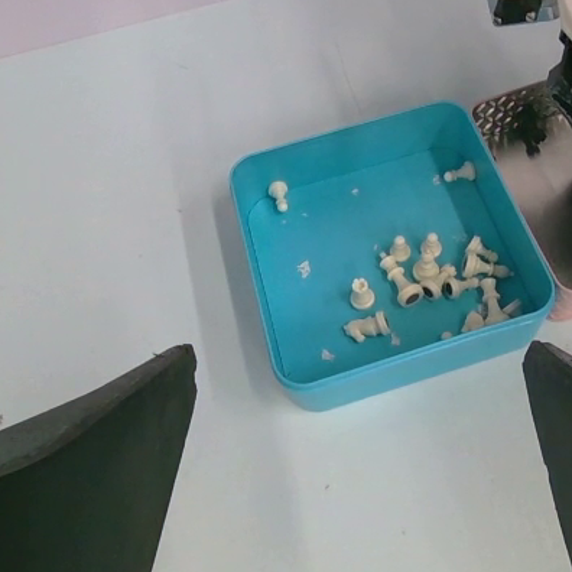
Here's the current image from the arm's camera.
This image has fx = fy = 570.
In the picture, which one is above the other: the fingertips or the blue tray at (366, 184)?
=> the blue tray at (366, 184)
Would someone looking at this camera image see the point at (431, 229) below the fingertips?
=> no
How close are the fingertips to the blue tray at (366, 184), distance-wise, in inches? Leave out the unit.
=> 12.8
